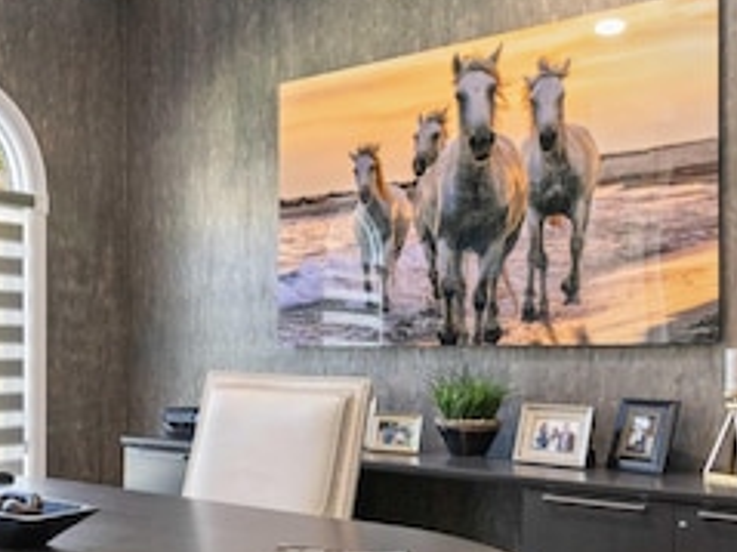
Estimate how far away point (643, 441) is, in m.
3.221
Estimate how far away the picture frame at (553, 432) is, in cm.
341.7
